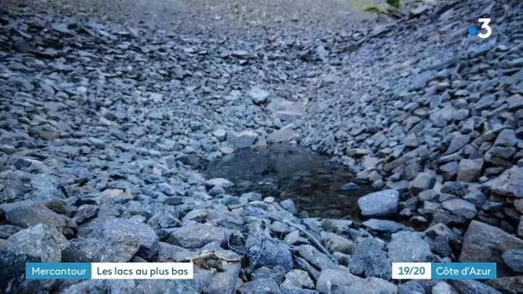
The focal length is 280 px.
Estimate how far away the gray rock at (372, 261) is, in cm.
185.4
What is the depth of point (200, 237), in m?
1.651
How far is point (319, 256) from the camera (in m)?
1.845
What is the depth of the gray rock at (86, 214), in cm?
166.7
